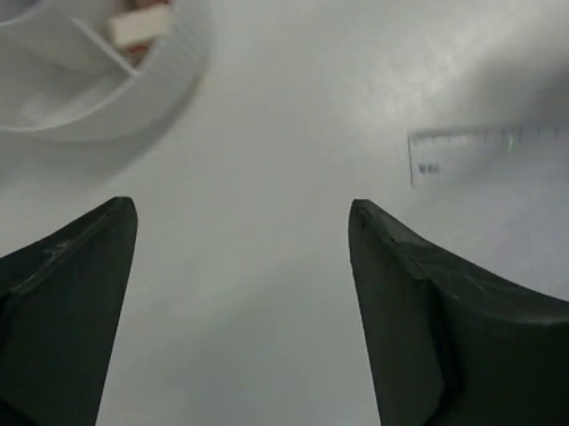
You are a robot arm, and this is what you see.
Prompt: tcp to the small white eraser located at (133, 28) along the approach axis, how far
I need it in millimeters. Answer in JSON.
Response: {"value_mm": 123}

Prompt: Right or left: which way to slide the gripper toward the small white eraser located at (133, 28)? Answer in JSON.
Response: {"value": "left"}

